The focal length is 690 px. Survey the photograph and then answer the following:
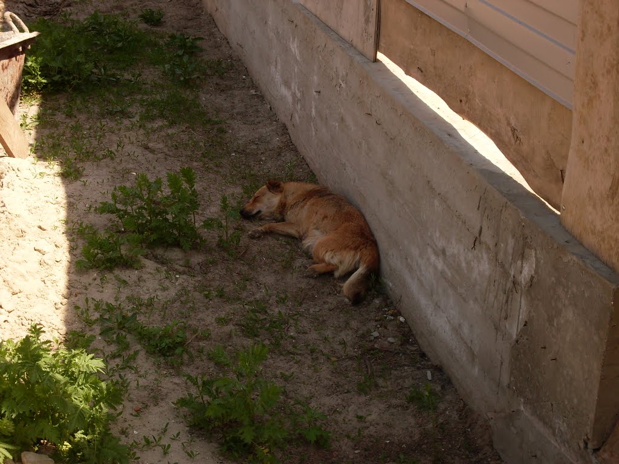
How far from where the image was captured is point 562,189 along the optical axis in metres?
3.95

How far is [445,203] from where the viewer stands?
4.94 metres

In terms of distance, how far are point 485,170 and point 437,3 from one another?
1.61m

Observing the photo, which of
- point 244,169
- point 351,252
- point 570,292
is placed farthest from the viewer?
point 244,169

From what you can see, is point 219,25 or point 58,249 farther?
point 219,25

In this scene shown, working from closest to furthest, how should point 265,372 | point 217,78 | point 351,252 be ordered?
1. point 265,372
2. point 351,252
3. point 217,78

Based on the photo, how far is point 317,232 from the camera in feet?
23.0

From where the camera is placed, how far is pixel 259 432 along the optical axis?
4336mm

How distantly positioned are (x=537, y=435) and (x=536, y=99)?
201 cm

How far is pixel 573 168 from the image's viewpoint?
3.63m

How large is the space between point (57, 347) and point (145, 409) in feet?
2.99

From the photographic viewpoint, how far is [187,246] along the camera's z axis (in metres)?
6.39

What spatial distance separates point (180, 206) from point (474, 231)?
9.52 ft

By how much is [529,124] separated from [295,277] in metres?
2.96

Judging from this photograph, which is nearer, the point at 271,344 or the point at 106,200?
the point at 271,344

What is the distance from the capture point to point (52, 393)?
12.6 feet

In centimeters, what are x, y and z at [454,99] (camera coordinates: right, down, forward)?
(111, -100, 521)

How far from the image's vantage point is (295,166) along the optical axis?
859 cm

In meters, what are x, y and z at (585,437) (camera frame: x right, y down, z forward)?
(1.44, 1.07, 3.58)

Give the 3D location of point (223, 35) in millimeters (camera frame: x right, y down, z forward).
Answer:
(-1496, -3407, 11914)

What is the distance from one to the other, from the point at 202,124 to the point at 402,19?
4058 millimetres

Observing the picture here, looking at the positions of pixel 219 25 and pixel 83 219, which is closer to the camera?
pixel 83 219

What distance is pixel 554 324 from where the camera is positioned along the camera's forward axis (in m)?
3.75
